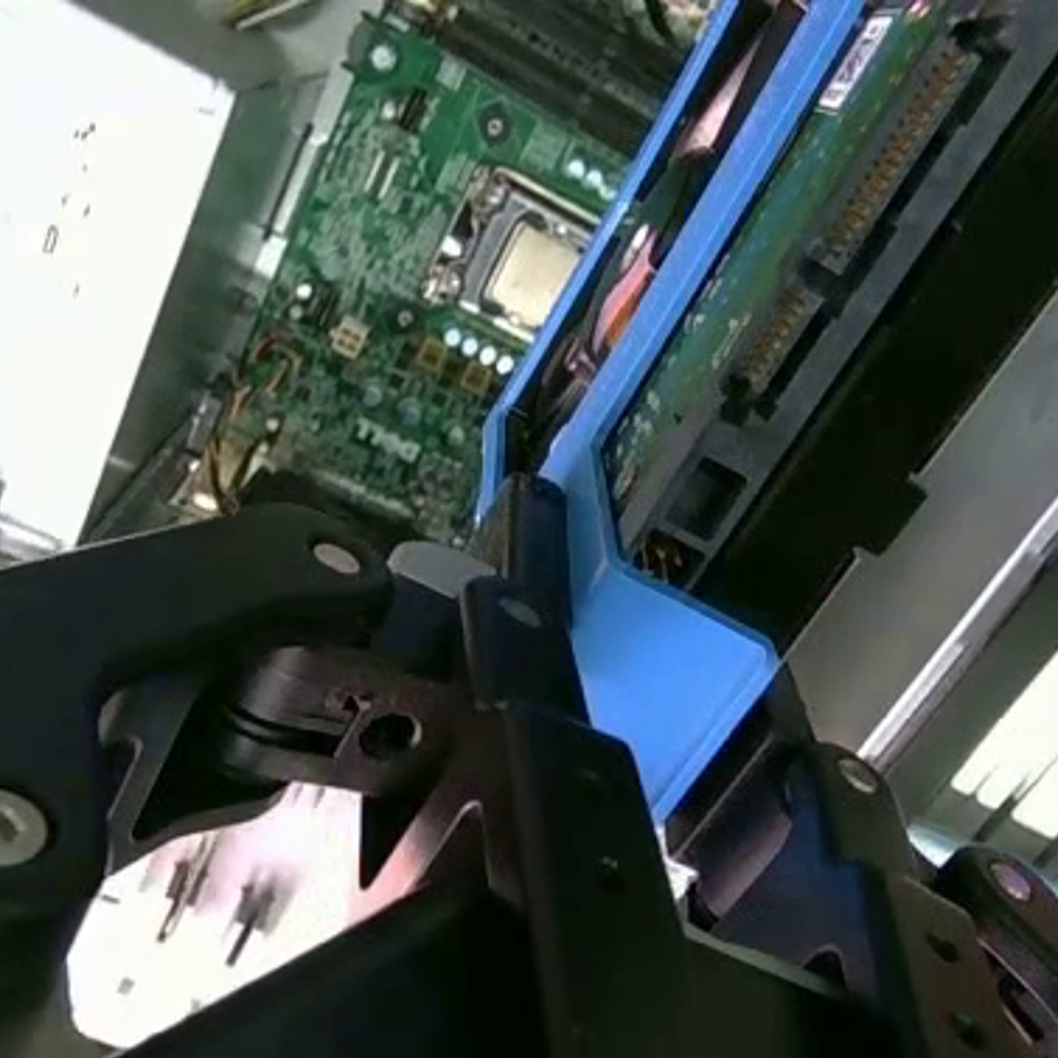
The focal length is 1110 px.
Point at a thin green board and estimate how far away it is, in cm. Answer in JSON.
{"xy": [377, 405], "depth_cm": 43.0}
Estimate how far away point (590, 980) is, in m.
0.073
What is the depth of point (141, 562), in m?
0.095
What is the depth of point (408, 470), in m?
0.444
